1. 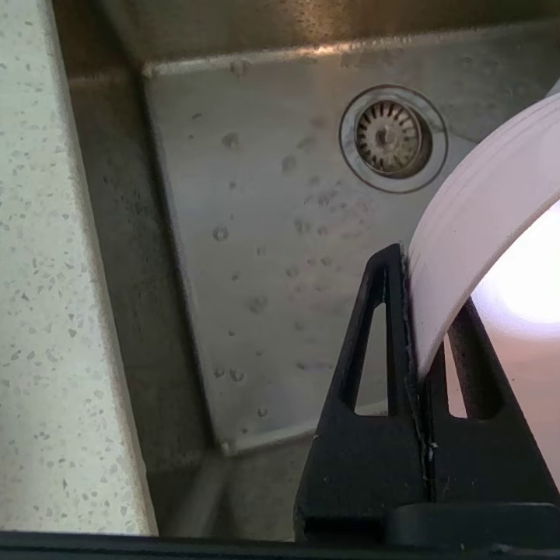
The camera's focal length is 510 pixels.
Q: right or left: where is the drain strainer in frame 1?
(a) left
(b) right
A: b
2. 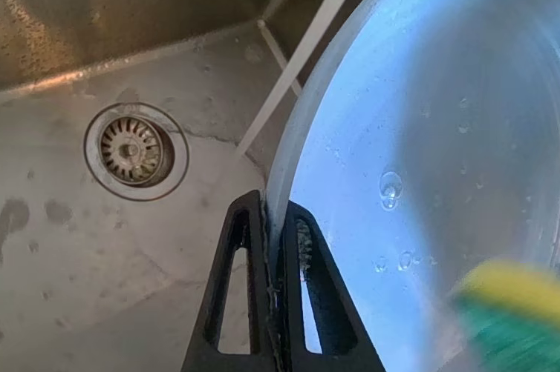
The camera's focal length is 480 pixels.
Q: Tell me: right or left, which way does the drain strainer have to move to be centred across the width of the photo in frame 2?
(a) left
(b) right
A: b
